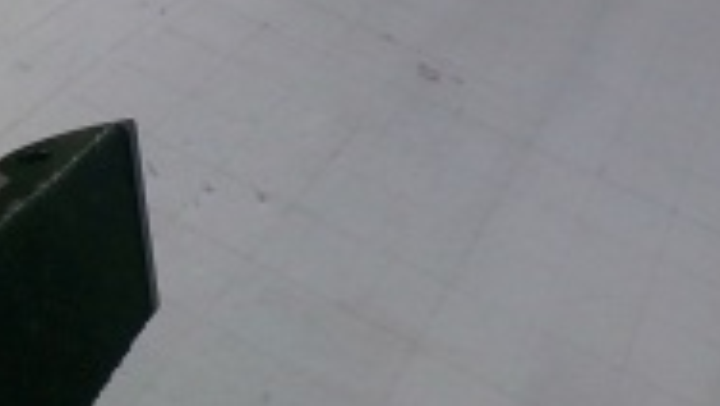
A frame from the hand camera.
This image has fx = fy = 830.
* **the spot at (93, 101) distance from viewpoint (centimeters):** 25
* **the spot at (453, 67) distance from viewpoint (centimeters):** 27
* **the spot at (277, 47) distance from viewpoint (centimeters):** 27
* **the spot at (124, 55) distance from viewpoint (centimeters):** 26
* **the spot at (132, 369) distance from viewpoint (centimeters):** 20
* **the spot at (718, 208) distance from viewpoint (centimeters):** 24
